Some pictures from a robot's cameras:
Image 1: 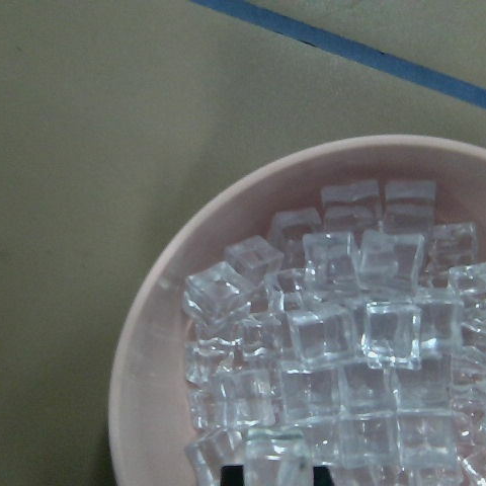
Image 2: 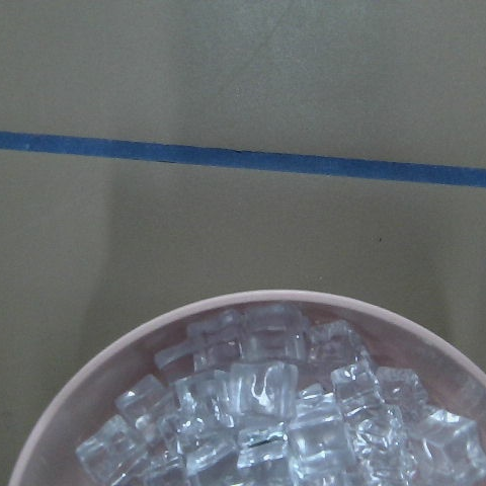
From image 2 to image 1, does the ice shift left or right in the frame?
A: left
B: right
B
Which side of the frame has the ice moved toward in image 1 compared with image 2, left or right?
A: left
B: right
B
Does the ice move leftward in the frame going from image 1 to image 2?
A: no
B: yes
B
